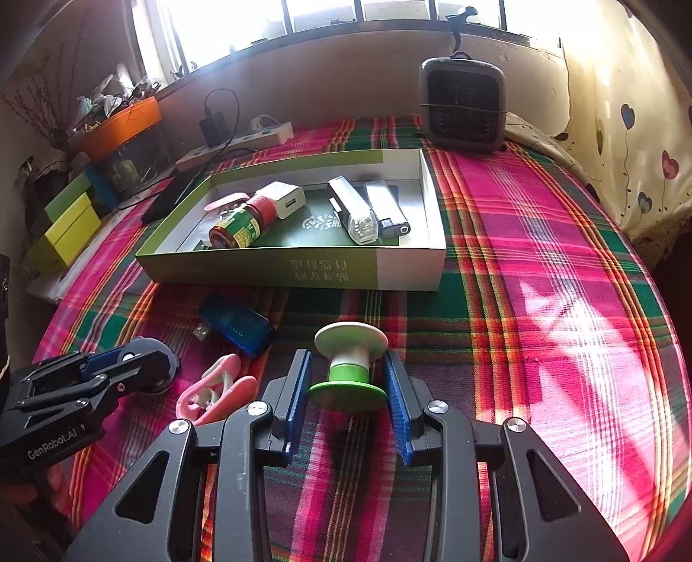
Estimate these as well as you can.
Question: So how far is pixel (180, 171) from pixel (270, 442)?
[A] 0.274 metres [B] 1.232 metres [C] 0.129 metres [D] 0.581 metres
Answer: D

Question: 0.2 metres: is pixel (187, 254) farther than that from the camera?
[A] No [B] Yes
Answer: A

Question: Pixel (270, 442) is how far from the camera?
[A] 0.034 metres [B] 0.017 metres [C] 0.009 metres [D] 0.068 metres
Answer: D

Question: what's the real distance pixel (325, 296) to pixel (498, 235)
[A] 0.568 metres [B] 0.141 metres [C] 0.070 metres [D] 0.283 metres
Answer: B

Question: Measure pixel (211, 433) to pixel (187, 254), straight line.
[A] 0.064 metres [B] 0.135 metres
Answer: B

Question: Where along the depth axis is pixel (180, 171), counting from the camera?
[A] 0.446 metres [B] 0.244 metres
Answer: A

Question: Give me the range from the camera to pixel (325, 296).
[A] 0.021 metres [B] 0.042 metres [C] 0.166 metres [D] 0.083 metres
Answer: C

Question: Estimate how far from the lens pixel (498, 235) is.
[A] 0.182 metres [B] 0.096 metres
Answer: A

